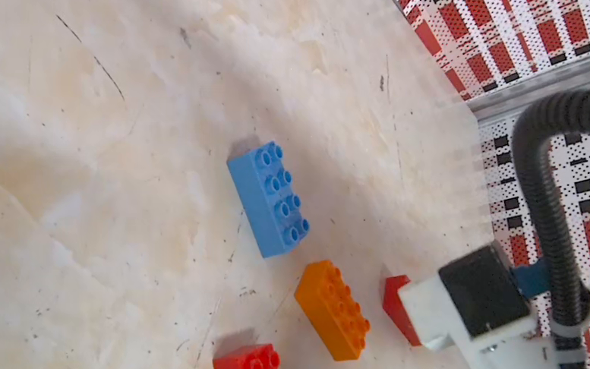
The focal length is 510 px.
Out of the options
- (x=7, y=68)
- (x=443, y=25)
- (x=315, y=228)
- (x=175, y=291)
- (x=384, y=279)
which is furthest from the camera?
(x=443, y=25)

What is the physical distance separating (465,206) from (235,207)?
1.666 feet

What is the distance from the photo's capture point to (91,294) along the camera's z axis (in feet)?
0.71

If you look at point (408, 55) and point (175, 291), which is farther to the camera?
point (408, 55)

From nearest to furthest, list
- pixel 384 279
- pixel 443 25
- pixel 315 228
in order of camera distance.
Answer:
1. pixel 315 228
2. pixel 384 279
3. pixel 443 25

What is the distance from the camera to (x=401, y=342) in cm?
47.2

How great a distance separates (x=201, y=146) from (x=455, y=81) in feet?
2.33

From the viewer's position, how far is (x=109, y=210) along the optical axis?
0.773 feet

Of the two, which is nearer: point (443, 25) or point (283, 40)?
point (283, 40)

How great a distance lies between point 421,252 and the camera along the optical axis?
567 mm

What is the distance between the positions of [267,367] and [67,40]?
0.618 ft

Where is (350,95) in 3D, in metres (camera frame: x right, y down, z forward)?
(0.050, -0.077, 0.510)

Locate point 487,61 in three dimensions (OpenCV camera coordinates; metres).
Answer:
(0.305, -0.181, 0.901)

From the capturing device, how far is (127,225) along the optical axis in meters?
0.24

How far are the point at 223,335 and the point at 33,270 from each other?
117mm

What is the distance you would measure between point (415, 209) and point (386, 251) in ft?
0.34

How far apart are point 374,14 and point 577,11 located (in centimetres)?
36.9

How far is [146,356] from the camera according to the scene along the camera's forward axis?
9.12 inches

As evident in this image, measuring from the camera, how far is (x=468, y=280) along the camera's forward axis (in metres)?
0.23

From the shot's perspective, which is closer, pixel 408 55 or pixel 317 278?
pixel 317 278

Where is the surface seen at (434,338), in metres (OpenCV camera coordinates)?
(0.060, 0.064, 0.231)

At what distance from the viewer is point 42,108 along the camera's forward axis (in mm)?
219

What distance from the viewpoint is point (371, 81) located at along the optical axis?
0.56 meters
